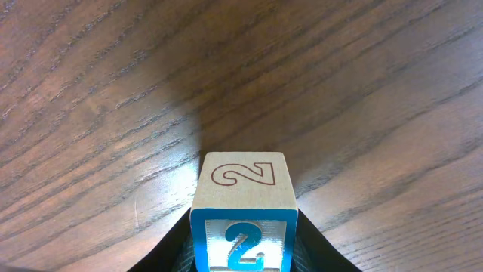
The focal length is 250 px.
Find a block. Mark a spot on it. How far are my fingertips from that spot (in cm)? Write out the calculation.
Where the fingertips would meet: pixel (238, 225), depth: about 9.5 cm
Block: pixel (244, 214), depth: about 6.6 cm
Ahead = object depth - fingertip depth = 6.6 - 9.5 = -2.9 cm
Right of the fingertips: about 0.2 cm
Down from the fingertips: about -1.3 cm
Distance = sqrt(ahead^2 + right^2 + down^2) = sqrt((-2.9)^2 + 0.2^2 + (-1.3)^2) = 3.2 cm
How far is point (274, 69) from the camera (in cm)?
7.9
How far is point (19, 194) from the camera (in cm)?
10.5
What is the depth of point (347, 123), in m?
0.086
